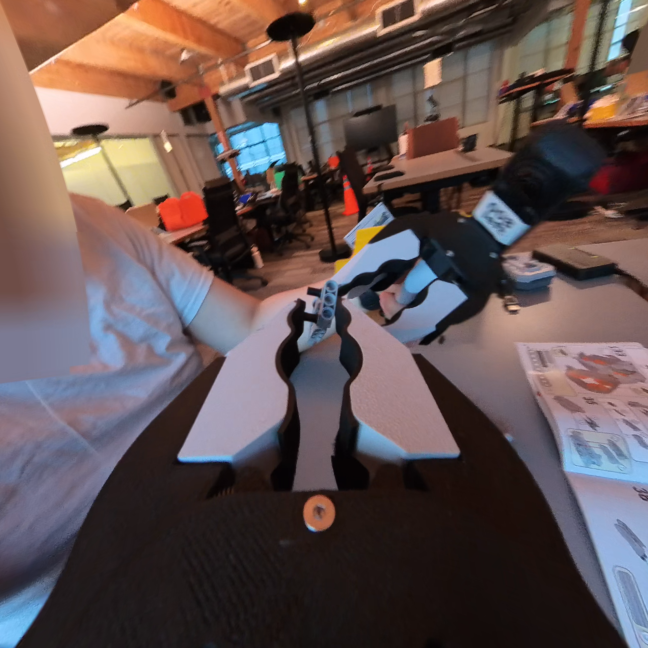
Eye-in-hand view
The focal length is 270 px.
> Nearer to camera: the open printed instruction booklet at pixel 596,403, or the grey tabletop at pixel 491,368?
(A) the open printed instruction booklet
(B) the grey tabletop
(A) the open printed instruction booklet
> Check if the spot at pixel 547,234 is closer to camera than the spot at pixel 126,117.
(A) No
(B) Yes
(B) Yes
> distance from the grey tabletop at pixel 491,368 to the open printed instruction booklet at pixel 596,403?
(A) 0.07m
(B) 0.10m
(B) 0.10m
> Which of these is closer to the viewer: the spot at pixel 636,223 or the spot at pixel 126,377?
(A) the spot at pixel 126,377
(B) the spot at pixel 636,223
(A) the spot at pixel 126,377
> Is the camera closer to the spot at pixel 640,226 than to the spot at pixel 299,372?
(A) No
(B) Yes
(A) No
